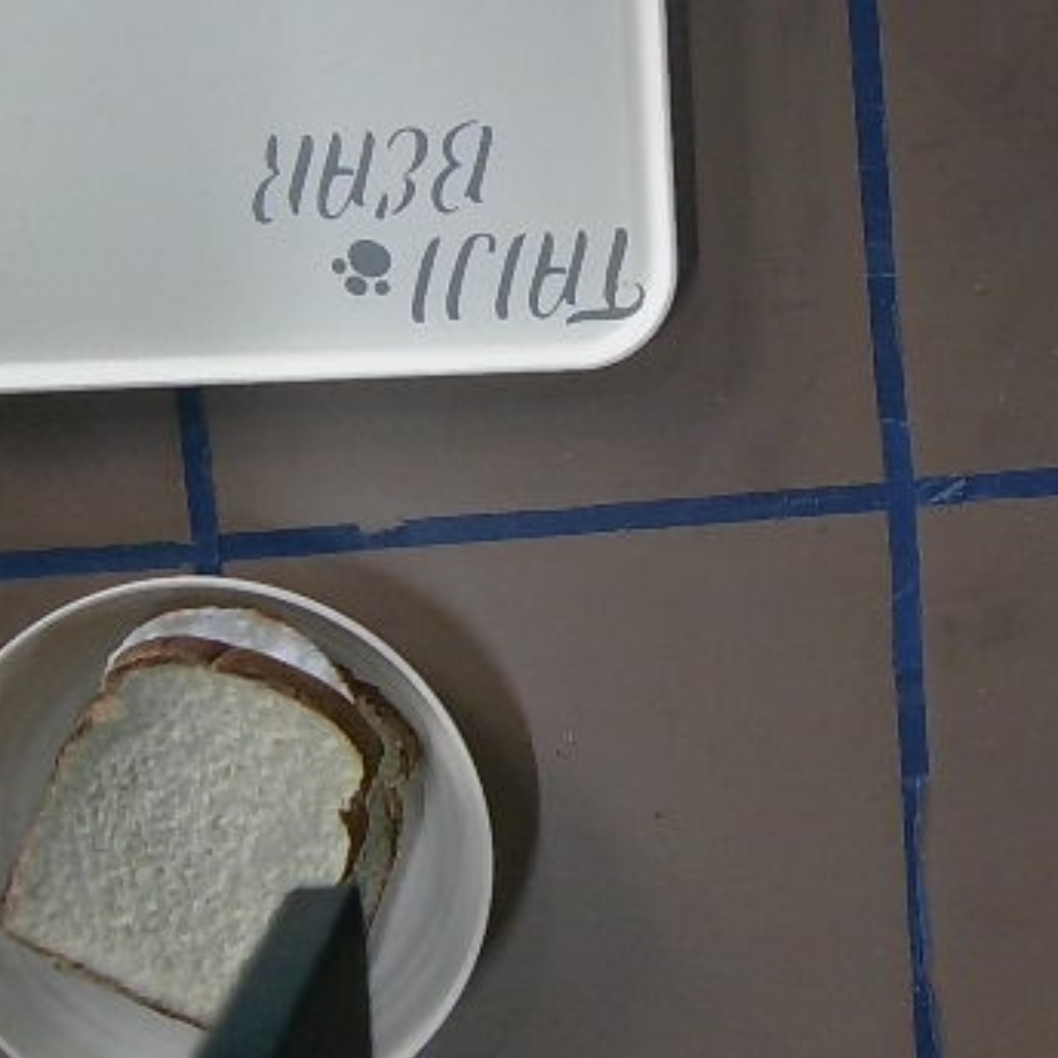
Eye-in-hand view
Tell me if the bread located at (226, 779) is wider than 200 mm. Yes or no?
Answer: no
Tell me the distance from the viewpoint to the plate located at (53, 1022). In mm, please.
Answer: 505 mm
